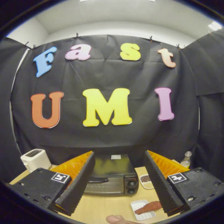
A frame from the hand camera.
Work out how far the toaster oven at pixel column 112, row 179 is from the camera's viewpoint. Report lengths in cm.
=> 27.9 centimetres.
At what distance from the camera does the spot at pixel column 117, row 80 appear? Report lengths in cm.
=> 74.5 centimetres.
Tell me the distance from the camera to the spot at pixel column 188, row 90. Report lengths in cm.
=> 75.6 centimetres.
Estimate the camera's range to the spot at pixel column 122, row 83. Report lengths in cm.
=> 74.5 centimetres.
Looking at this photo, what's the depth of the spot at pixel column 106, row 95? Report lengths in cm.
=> 72.3 centimetres.
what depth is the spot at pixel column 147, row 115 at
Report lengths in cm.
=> 71.1 centimetres.
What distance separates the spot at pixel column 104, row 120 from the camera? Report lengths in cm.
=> 69.4 centimetres.
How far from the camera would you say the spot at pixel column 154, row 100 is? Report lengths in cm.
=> 72.8 centimetres.
